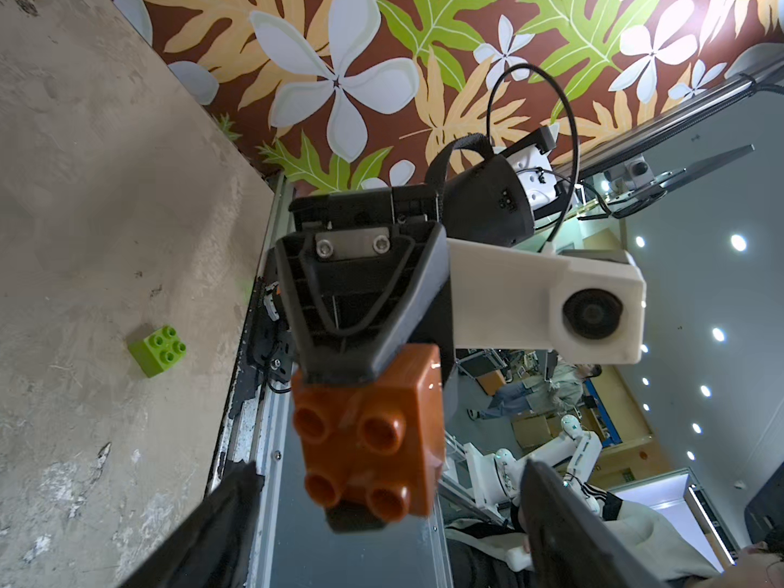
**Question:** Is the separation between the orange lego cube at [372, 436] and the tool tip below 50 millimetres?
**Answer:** yes

